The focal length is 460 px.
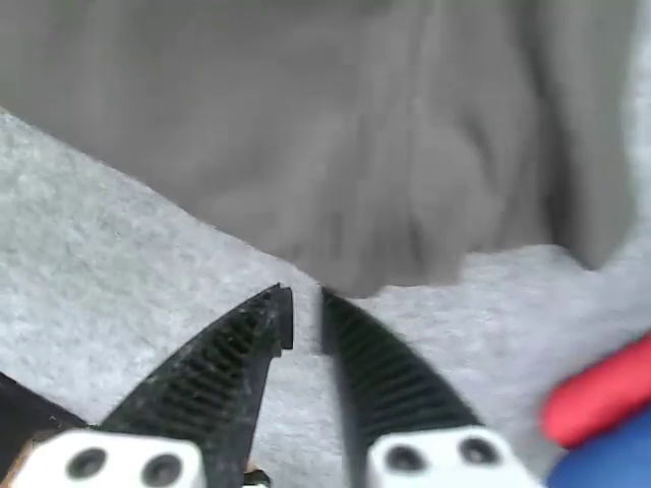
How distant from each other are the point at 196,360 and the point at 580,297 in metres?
0.15

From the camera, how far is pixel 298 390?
0.747 ft

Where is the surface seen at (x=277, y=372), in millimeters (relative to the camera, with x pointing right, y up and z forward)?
(-20, -64, 221)

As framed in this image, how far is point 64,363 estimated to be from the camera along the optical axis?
232 mm

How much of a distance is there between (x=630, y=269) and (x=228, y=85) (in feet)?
0.51

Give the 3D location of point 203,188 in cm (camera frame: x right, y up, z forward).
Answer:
(-4.2, 1.8, 16.7)

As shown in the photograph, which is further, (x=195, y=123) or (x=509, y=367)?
(x=509, y=367)

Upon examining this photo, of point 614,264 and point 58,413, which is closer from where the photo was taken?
point 614,264

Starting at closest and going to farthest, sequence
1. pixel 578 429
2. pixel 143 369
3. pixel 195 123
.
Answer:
pixel 195 123 → pixel 578 429 → pixel 143 369

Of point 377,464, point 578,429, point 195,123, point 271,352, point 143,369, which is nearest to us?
point 377,464

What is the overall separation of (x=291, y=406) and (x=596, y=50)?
196mm

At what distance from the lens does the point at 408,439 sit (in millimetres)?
78

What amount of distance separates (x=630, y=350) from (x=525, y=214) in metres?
0.08

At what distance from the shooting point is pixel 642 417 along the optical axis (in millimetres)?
172

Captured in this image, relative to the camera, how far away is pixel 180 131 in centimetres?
15.7

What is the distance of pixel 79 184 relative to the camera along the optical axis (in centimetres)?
17.1

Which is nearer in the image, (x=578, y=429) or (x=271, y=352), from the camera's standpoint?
(x=271, y=352)

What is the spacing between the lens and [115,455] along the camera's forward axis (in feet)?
0.24

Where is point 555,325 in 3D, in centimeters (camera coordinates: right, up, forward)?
(9.6, -3.5, 18.8)

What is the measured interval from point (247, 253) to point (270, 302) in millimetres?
59

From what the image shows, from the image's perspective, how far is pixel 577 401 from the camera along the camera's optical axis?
19.1cm

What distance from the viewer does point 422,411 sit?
3.44 inches

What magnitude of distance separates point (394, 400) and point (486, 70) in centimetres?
10.0
